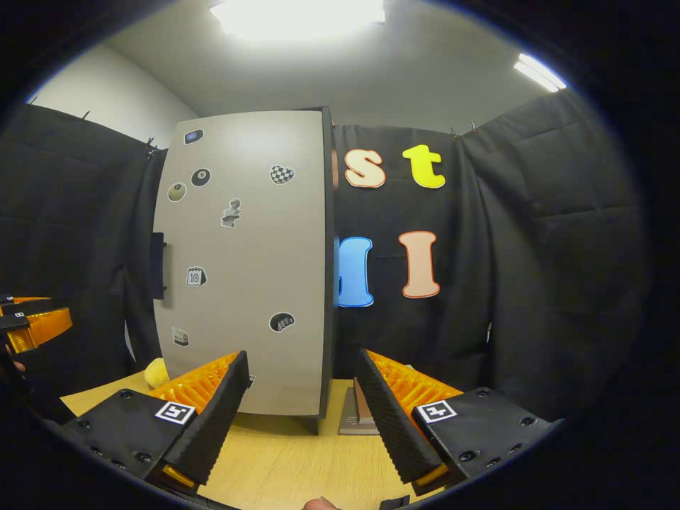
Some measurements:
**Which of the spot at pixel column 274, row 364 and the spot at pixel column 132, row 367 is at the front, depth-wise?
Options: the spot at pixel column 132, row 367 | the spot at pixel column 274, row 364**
the spot at pixel column 274, row 364

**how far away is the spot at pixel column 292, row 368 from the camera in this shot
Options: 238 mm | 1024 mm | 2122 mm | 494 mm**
238 mm

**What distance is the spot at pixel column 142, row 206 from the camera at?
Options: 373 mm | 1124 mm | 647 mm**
647 mm

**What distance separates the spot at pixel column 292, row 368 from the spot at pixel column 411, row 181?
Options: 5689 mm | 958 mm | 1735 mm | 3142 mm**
958 mm

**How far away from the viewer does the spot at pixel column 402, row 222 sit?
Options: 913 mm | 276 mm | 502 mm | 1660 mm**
913 mm

